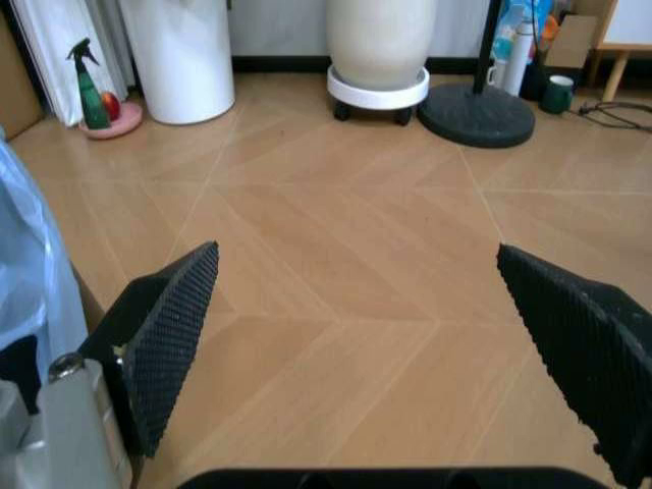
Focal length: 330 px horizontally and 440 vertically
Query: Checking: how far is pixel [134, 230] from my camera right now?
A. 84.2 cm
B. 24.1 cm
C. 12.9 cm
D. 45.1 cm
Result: A.
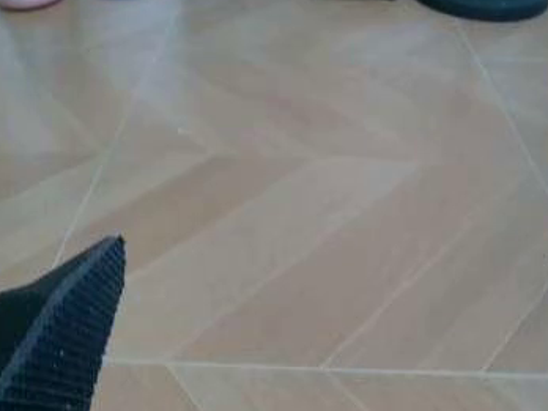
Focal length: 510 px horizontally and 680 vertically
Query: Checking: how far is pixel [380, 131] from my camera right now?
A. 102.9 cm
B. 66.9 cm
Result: A.
